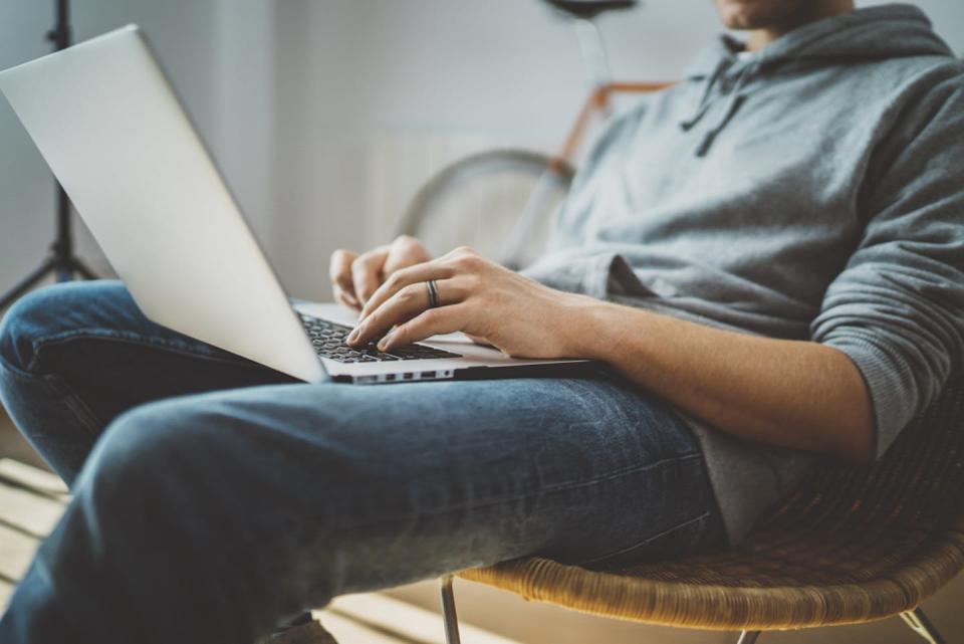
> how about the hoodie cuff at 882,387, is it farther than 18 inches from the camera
yes
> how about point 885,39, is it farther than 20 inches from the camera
yes
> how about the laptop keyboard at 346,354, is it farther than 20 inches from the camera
yes
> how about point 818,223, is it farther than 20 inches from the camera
yes
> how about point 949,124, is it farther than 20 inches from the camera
yes
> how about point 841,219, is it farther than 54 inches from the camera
no
